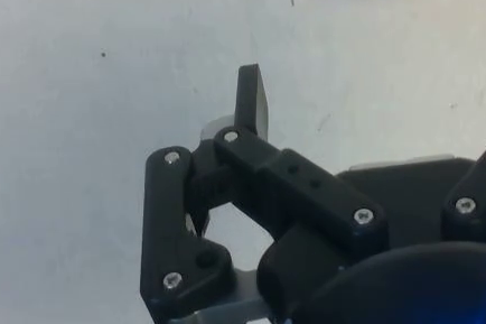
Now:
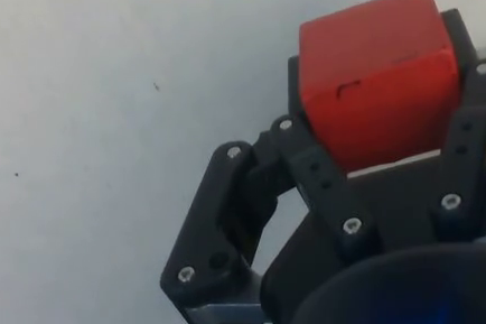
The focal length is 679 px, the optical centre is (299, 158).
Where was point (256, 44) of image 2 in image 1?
out of view
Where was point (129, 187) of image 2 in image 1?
[215, 98]
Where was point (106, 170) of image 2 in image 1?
[201, 75]
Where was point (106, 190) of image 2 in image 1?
[191, 94]
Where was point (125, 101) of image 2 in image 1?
[255, 8]
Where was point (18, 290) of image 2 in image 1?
[43, 179]
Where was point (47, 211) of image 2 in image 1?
[118, 102]
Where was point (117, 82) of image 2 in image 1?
out of view
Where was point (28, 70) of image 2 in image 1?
out of view
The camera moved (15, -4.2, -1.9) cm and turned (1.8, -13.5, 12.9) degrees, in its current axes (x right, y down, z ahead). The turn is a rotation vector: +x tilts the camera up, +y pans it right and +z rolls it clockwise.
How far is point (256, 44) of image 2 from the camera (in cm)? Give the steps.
Same point in image 1: out of view, so can't triangulate
Depth ≈ 38.1 cm
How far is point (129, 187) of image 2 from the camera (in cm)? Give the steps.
Same point in image 1: (215, 98)
Lens distortion: small
Without the rotation = (215, 98) rotated by (-1.8, 13.5, -12.9) degrees = (366, 122)
Shift in x = 366 - 129 = 237 px
Pixels from centre = 366 - 299 = 67 px
Depth = (focal length · move right - pixels from centre · move ahead) / shift = (679 · 15 - 67 · (-1.9)) / 237 = (10185 - (-127.3)) / 237 = 10312.3 / 237 = 43.5 cm
